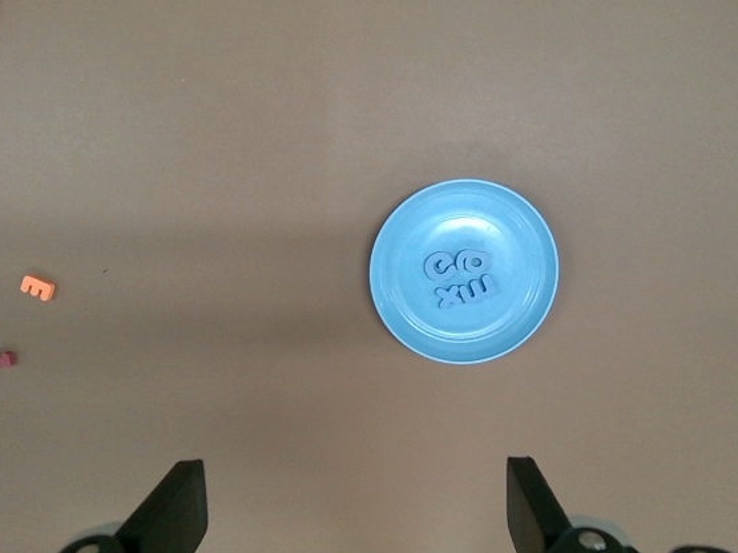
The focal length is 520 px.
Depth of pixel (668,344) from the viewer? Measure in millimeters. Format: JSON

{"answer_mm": 559}

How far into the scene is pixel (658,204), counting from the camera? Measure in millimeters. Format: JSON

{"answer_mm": 530}

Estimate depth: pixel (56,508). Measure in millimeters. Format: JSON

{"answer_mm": 646}

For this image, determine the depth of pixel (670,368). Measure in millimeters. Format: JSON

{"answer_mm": 564}

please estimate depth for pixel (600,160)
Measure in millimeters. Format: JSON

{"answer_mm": 526}

